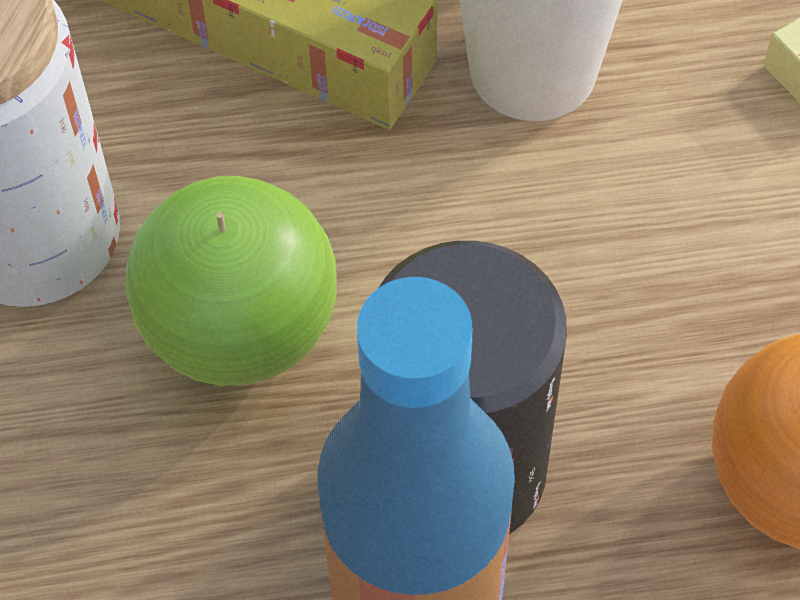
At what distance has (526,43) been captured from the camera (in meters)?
0.72

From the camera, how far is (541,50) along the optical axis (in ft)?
2.38

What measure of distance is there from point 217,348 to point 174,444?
59 mm

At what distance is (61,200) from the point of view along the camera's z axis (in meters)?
0.68

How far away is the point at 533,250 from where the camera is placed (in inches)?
29.34

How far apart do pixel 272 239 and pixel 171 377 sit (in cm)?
8.7

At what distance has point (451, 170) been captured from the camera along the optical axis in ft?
2.51

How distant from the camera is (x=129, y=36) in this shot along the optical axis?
2.636 ft

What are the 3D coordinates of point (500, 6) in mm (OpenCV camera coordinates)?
(39, -115, 704)

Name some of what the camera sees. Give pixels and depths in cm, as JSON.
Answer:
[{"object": "bottle", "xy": [415, 460], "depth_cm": 49.8}]

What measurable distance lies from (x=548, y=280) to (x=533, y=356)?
0.102 ft

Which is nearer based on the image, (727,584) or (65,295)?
(727,584)

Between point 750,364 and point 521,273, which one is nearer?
point 521,273

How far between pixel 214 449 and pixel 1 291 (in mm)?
108

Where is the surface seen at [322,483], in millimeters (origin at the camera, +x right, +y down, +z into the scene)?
(-23, 55, 539)

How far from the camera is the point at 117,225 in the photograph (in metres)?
0.74

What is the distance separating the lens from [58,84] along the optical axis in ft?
2.08
